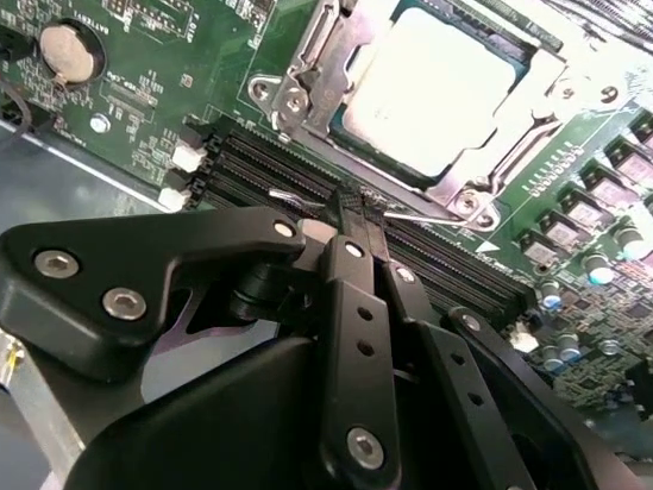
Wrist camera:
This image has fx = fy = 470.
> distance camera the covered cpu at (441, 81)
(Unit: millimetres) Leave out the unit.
143
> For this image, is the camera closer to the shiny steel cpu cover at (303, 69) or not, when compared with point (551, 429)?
No
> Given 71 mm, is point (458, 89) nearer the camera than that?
No
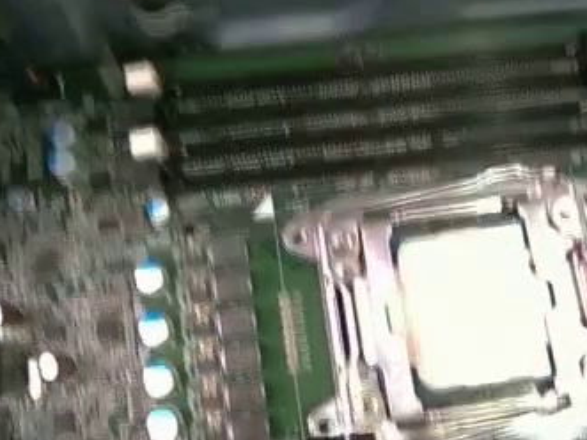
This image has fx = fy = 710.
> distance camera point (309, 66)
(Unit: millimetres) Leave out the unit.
225
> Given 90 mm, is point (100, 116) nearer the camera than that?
No
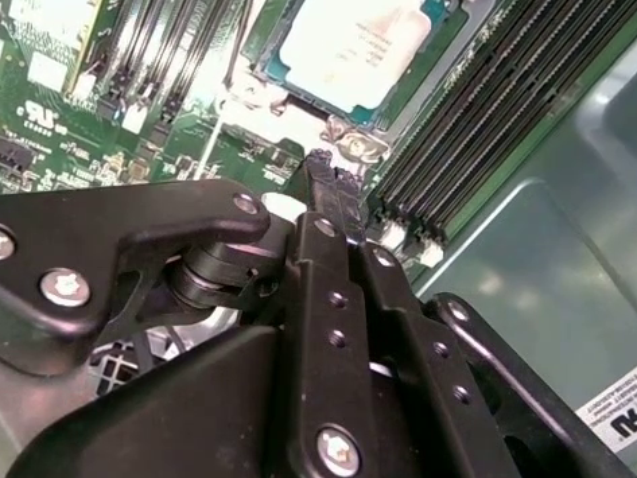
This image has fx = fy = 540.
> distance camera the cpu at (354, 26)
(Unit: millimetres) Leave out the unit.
185
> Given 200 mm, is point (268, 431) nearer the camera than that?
Yes
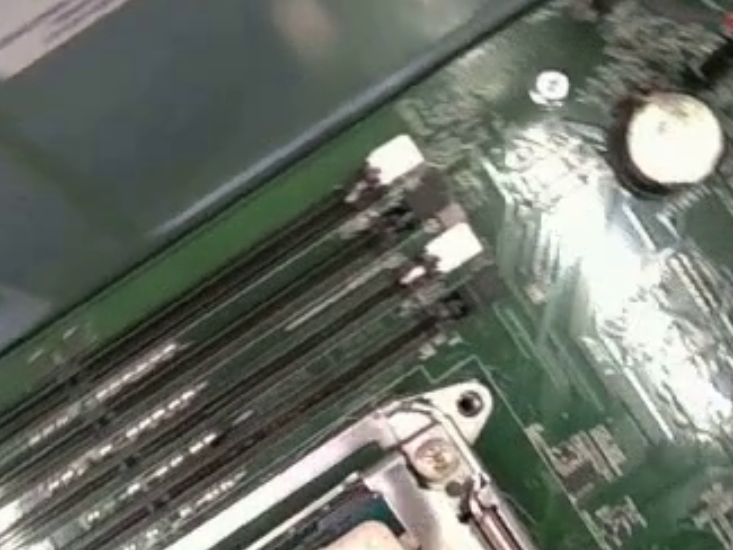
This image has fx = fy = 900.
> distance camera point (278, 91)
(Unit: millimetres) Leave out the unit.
150
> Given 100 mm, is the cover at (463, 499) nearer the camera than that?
No
